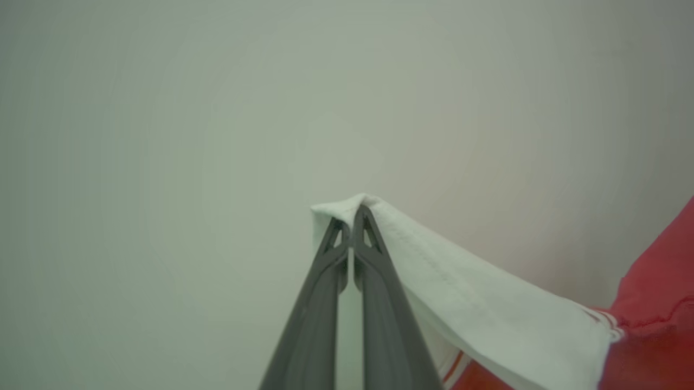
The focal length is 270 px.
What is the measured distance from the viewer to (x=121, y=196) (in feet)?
0.883

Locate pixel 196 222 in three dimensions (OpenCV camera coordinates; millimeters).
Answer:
(-165, 38, 291)

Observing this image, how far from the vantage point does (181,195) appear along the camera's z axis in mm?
286

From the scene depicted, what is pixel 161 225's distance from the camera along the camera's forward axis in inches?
11.04

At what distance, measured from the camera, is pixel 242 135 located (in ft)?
1.002

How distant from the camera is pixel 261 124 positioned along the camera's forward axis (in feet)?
1.019

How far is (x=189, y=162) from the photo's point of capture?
0.289 m

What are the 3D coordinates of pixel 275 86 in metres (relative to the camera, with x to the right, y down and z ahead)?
(-0.083, -0.122, 0.315)

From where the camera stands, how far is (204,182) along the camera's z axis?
0.293m

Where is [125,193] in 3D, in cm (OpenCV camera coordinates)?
(-22.9, 0.5, 27.0)

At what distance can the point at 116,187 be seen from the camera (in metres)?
0.268

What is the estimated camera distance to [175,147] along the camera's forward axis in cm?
28.5
